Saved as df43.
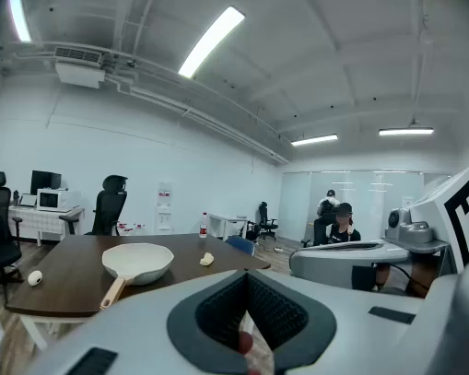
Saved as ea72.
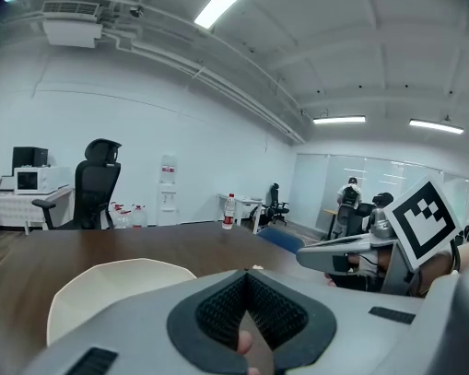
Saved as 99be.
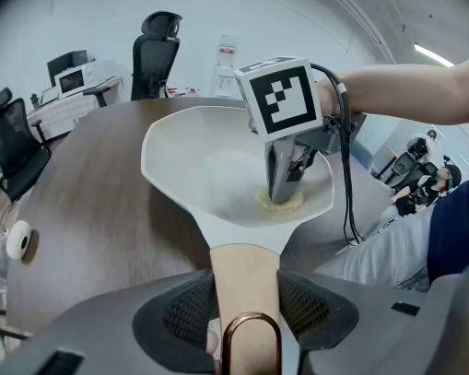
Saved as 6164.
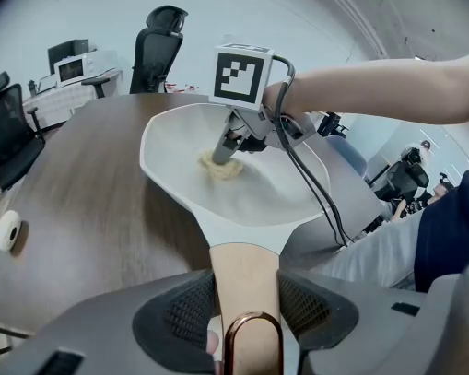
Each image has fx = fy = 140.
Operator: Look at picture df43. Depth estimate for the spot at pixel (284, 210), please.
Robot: 543 cm
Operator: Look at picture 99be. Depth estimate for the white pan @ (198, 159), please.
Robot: 30 cm
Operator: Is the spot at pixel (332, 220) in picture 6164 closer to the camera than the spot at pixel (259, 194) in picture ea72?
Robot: Yes
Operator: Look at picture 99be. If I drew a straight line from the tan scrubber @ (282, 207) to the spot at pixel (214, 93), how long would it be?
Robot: 254 cm
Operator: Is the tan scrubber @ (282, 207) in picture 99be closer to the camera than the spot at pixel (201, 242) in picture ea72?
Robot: Yes
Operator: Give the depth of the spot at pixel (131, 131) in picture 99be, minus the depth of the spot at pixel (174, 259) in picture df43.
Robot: -36 cm
